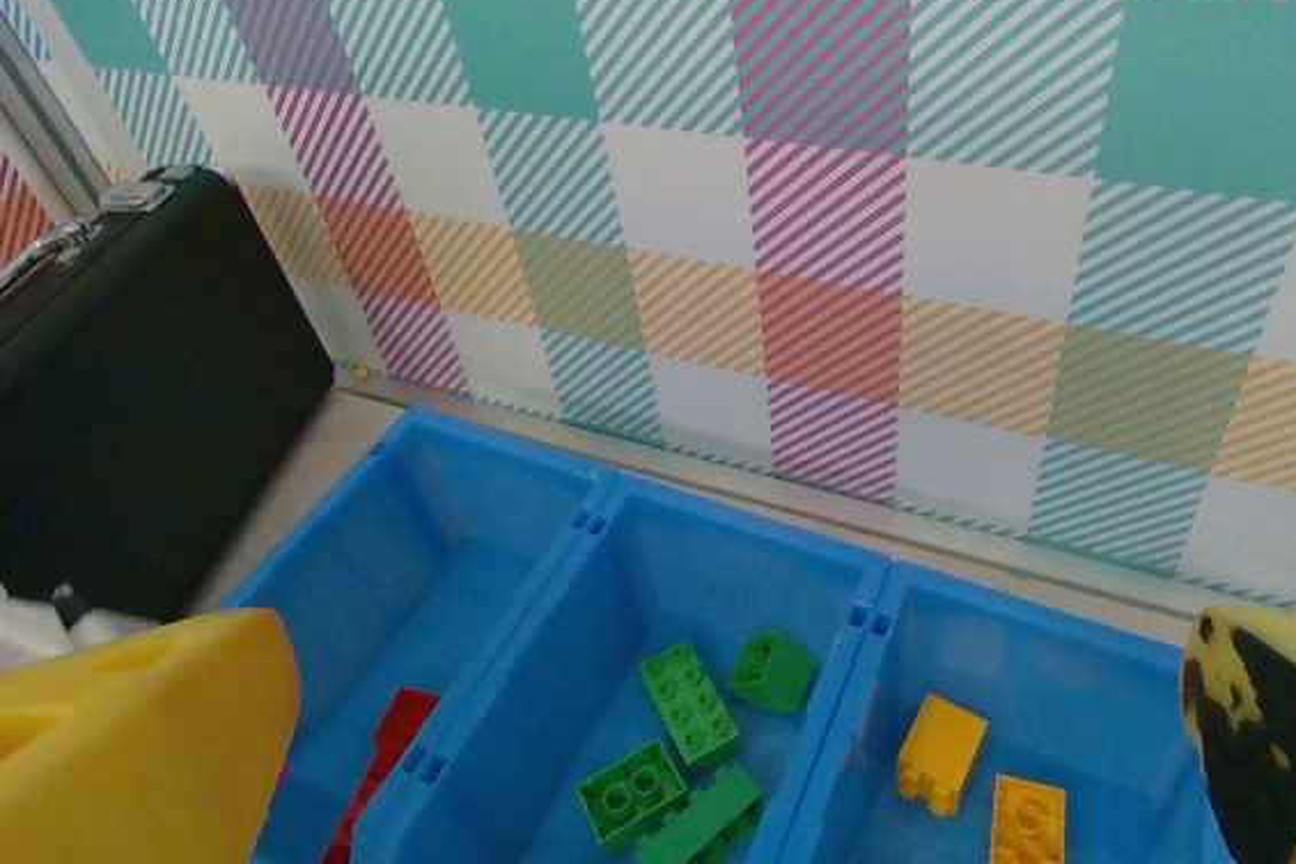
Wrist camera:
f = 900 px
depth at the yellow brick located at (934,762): 43.7 centimeters.
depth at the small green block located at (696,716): 47.8 centimeters.
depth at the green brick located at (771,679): 48.6 centimeters.
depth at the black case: 55.3 centimeters.
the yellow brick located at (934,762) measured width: 3.3 centimeters.
